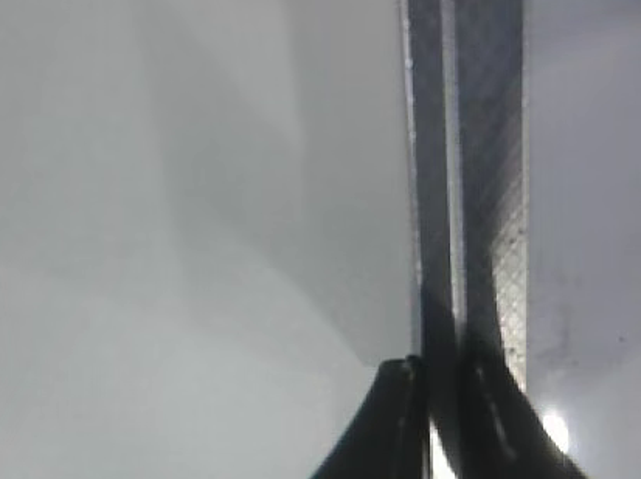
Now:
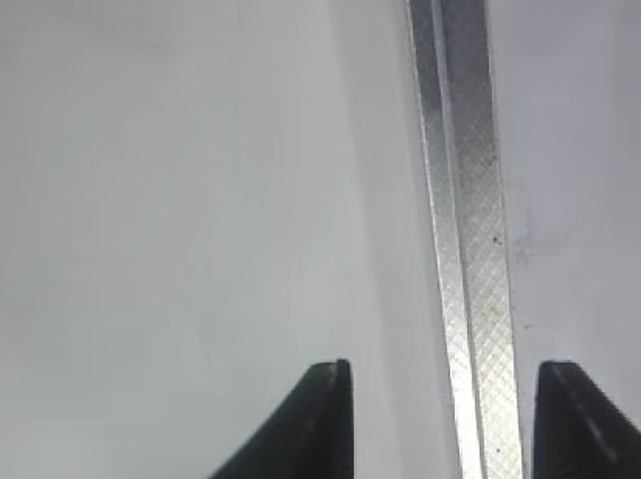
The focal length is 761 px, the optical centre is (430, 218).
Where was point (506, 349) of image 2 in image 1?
out of view
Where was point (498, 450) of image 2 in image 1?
out of view
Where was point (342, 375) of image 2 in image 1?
on the gripper
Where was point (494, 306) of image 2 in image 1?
hidden
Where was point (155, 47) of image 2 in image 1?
out of view
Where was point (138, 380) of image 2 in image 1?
out of view
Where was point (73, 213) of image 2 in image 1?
out of view
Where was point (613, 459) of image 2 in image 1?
on the gripper
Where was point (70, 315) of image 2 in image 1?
out of view
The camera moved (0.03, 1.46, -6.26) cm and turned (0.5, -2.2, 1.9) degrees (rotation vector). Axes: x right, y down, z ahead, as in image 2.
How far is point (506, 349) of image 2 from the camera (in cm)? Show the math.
In image 1: out of view, so can't triangulate
Depth ≈ 19.6 cm
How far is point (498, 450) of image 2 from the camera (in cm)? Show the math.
In image 1: out of view, so can't triangulate
Depth ≈ 20.8 cm
